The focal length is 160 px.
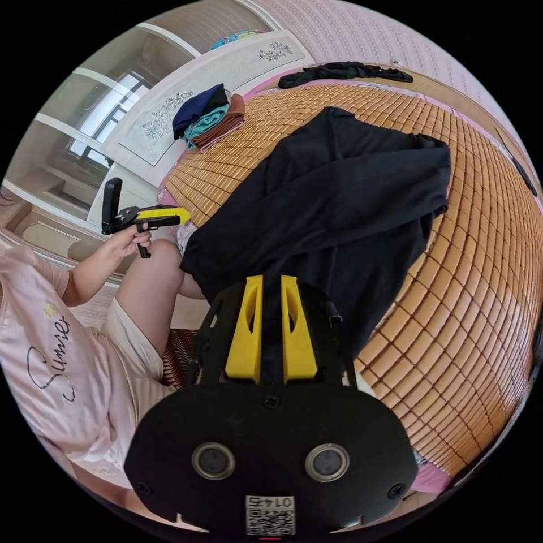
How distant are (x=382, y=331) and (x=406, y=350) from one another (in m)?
0.041

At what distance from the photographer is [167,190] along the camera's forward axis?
64.5 cm

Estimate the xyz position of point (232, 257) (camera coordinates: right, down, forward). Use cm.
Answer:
(-7.3, -3.6, 27.9)

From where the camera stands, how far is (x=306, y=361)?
0.204ft

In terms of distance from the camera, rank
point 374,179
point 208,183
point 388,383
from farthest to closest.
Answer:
1. point 208,183
2. point 374,179
3. point 388,383

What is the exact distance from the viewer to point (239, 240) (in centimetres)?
28.1

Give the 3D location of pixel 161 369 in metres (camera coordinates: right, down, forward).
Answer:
(-0.301, 0.248, 0.322)

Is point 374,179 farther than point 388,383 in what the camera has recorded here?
Yes

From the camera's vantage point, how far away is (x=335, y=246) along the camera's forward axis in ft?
0.640

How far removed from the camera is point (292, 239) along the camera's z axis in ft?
0.734

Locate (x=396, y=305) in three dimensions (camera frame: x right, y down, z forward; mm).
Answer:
(150, 35, 156)

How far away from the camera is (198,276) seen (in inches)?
12.61

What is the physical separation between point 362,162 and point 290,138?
176 mm

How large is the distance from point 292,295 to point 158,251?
1.543 ft

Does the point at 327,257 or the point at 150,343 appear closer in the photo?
the point at 327,257

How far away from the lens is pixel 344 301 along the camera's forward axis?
0.180 meters

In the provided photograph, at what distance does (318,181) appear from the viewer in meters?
0.219

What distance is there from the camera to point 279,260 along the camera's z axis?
228 mm

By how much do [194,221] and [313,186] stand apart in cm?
32.4

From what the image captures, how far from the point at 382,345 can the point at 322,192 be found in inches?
8.95

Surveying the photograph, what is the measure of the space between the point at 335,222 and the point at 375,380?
212 millimetres

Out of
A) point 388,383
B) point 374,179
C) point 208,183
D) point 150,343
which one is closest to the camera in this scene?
point 388,383

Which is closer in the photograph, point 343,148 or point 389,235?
point 389,235
